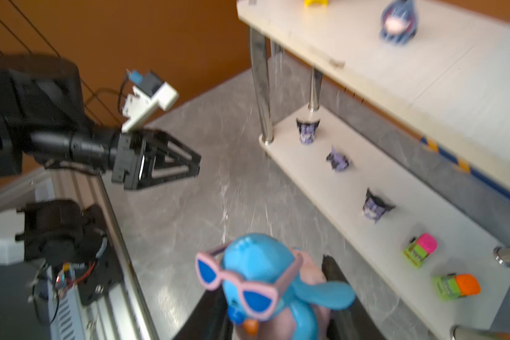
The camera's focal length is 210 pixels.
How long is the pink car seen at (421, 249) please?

Around 53 mm.

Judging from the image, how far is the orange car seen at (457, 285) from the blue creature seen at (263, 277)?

Around 394 mm.

